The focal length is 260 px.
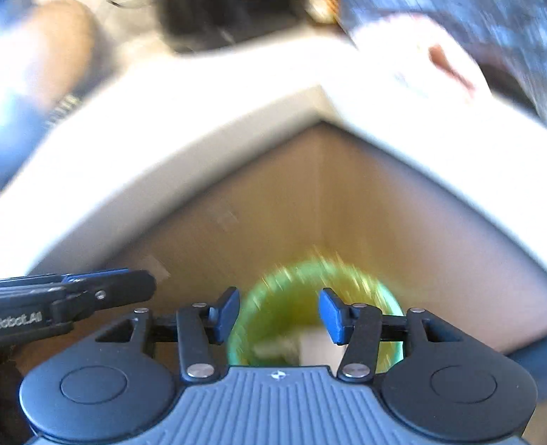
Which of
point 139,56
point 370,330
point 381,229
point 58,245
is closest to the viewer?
point 370,330

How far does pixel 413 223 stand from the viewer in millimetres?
313

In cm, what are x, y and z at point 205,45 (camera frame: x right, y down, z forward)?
(-13.2, -33.8, 41.1)

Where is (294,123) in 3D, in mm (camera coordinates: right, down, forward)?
(24, -116, 296)

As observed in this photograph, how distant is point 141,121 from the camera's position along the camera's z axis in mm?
301

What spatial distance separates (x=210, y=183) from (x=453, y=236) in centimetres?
28.9

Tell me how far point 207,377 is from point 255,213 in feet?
1.01

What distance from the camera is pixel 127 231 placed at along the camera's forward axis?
8.99 inches

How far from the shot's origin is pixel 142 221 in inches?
9.21

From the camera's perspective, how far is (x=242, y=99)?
0.28 meters

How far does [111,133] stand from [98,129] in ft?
0.19

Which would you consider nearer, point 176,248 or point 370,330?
point 370,330

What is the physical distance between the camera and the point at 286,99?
26.9 cm

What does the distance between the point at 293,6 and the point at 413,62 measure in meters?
0.33

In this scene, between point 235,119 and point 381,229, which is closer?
point 235,119

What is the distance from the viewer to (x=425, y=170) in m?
0.25

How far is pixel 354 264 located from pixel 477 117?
35.2 centimetres

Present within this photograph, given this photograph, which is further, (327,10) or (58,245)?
(327,10)

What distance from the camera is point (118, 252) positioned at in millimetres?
235

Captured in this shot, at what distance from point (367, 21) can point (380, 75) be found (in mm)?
104

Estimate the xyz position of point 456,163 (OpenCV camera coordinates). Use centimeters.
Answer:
(17.6, -5.8, 20.7)

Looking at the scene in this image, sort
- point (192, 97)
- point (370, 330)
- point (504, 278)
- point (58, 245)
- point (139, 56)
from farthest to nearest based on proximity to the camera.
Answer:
1. point (139, 56)
2. point (192, 97)
3. point (504, 278)
4. point (58, 245)
5. point (370, 330)

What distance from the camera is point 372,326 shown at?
7.8 centimetres
